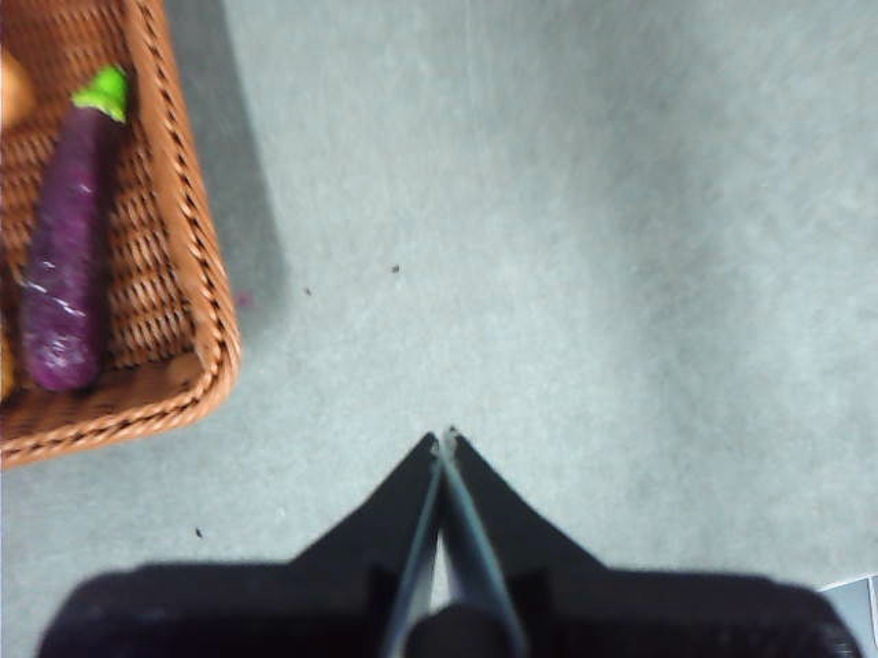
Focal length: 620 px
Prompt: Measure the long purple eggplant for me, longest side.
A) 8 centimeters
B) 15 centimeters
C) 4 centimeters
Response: B

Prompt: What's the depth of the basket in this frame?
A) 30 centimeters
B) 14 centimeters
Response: A

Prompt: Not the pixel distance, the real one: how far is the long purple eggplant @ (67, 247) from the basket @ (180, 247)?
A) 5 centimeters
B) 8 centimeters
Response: A

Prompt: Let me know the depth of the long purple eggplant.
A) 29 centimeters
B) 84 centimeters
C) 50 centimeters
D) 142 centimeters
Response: A

